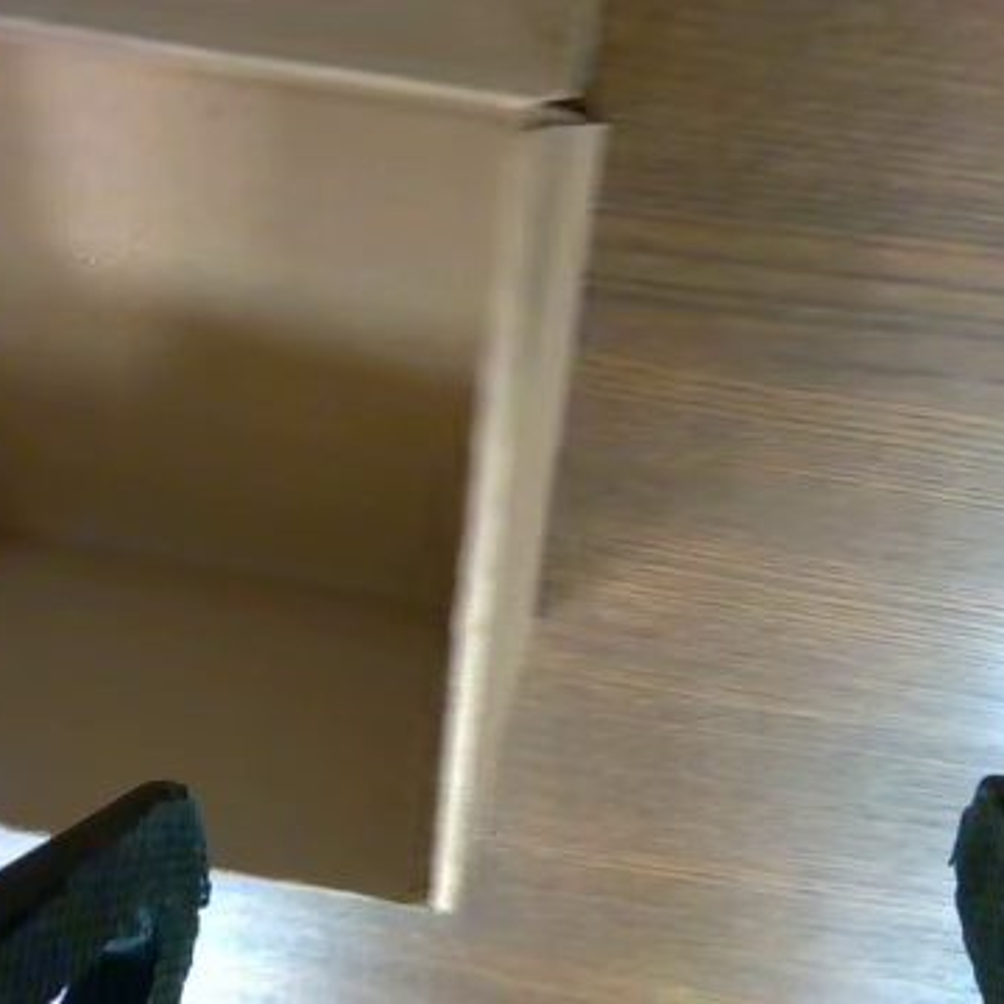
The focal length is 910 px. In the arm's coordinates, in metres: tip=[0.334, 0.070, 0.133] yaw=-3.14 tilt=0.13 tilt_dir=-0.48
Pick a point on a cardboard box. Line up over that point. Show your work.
Cardboard box: at (143, 252)
Where the gripper would land: (651, 414)
Gap right in the image ~ -0.129 m
Gap up in the image ~ 0.037 m
Image right, in the arm's axes = (cos(yaw), sin(yaw)) = (cos(-3.14), sin(-3.14)) = (-1.000, -0.002)
Image up, in the arm's axes = (-sin(yaw), cos(yaw)) = (0.002, -1.000)
Move = gap right * image right + gap up * image up = -0.129 * (-1.000, -0.002) + 0.037 * (0.002, -1.000) = (0.129, -0.037) m
Goal = tip + move = (0.334, 0.070) + (0.129, -0.037) = (0.463, 0.033) m
Distance to move = sqrt(0.129**2 + (-0.037)**2) = 0.134 m
Lined up before moving (within 0.02 m)? 0.134 >= 0.02, so no
